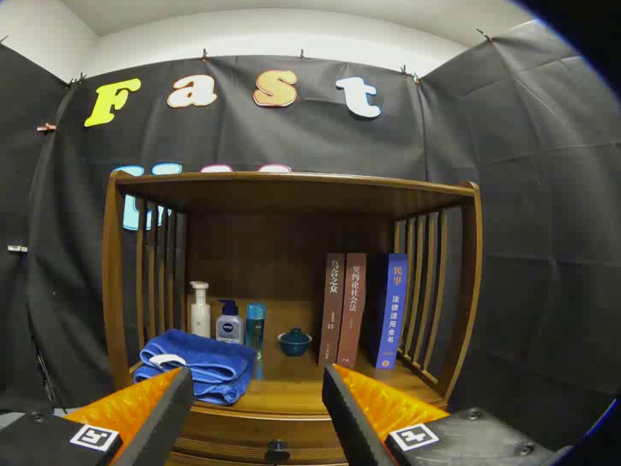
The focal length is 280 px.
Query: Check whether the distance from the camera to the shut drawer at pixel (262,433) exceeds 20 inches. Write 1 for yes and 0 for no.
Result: 0
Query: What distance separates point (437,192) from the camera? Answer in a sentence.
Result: Seen from the camera, point (437,192) lies at a depth of 404 millimeters.
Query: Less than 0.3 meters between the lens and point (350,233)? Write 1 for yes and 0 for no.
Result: 0
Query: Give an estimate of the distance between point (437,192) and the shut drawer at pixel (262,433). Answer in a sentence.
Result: The Euclidean distance from point (437,192) to the shut drawer at pixel (262,433) measures 484 millimeters.
